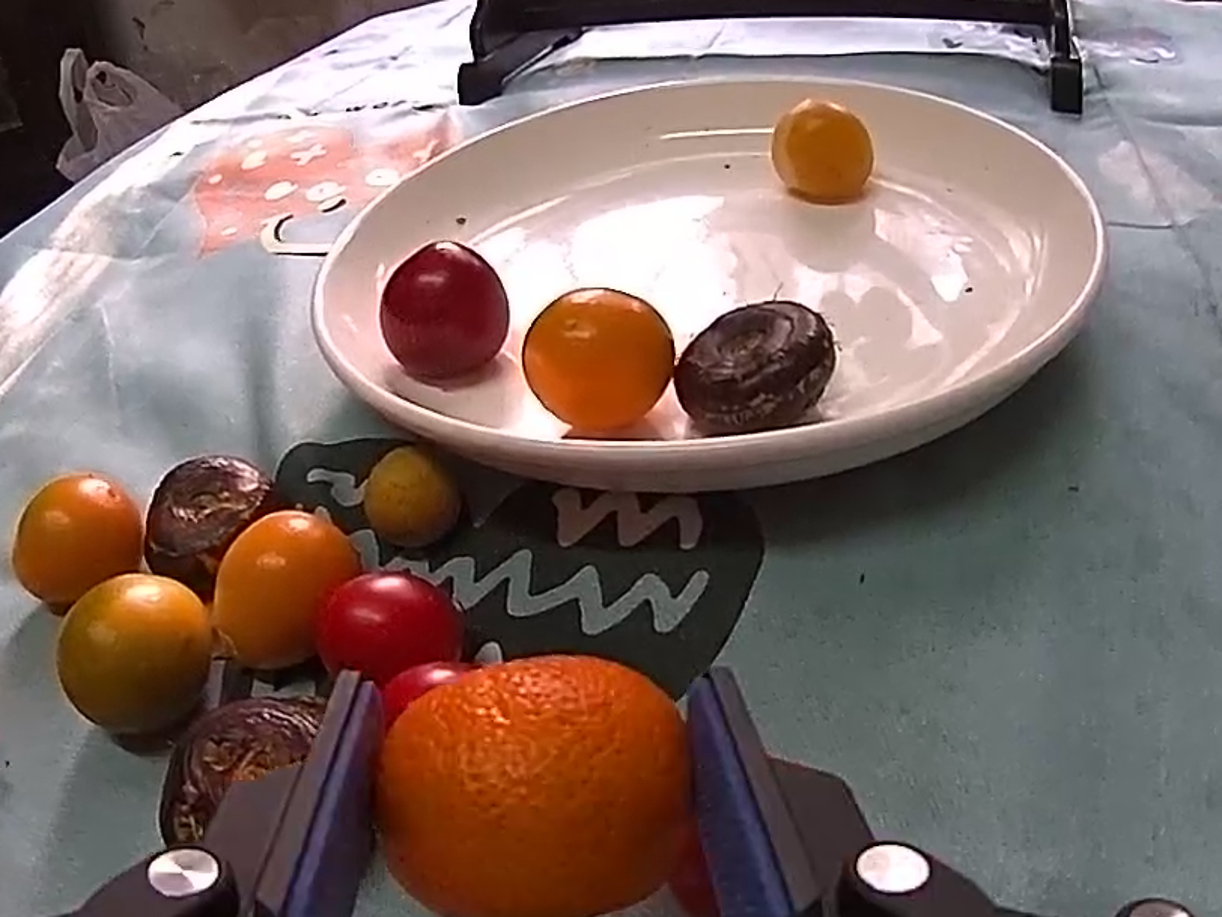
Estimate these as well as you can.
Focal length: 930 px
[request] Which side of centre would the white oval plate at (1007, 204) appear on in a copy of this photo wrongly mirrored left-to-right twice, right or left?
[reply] Right.
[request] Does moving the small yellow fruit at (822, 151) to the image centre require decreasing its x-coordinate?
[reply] Yes.
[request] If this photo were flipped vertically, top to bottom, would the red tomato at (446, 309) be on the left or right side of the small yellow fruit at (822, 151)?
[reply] Left.
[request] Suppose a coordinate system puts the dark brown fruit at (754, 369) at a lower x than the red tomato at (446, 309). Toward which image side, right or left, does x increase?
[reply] Left.
